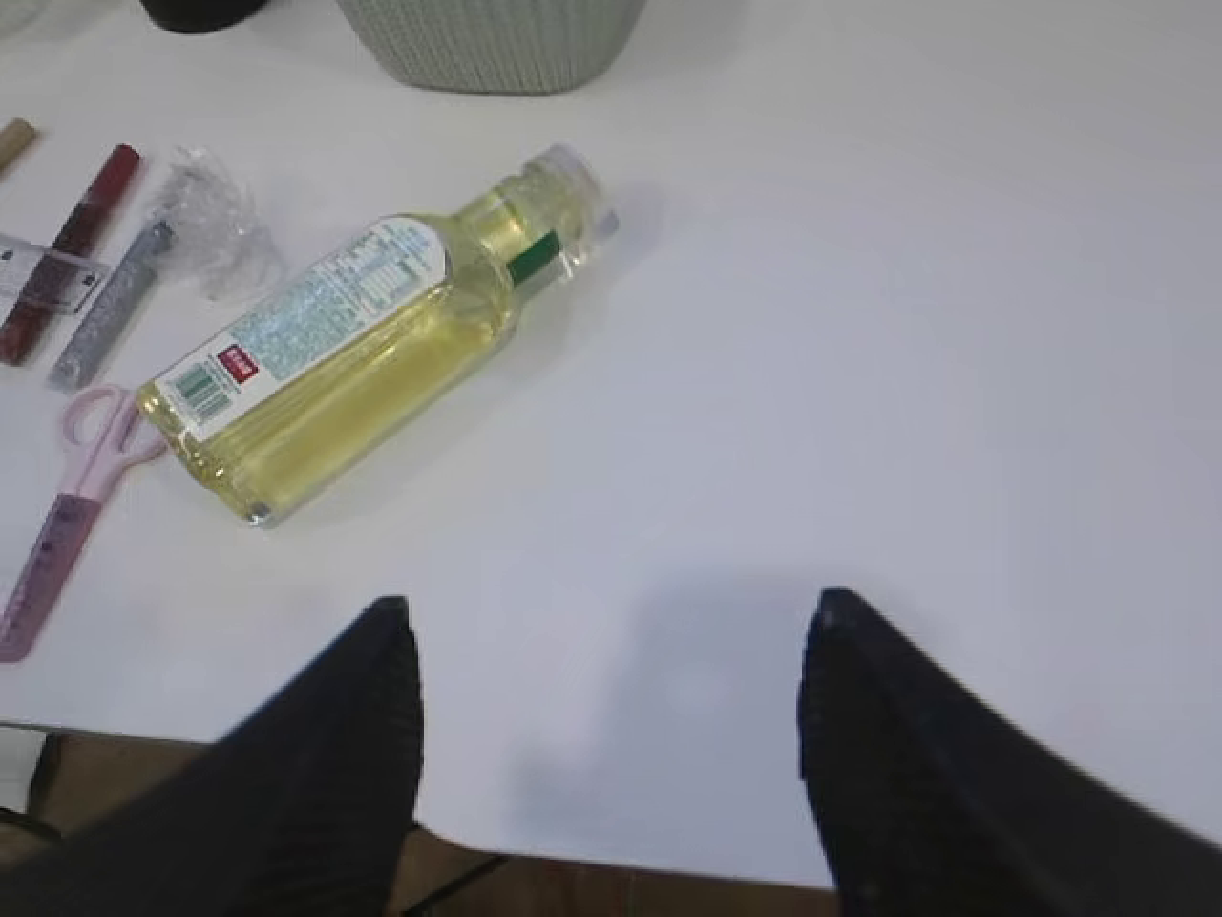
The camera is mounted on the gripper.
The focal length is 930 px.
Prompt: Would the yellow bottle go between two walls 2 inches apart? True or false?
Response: False.

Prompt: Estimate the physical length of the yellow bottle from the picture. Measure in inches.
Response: 8

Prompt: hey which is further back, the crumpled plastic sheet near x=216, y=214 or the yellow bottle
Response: crumpled plastic sheet

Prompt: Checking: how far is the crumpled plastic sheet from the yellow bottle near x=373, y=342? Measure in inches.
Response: 6

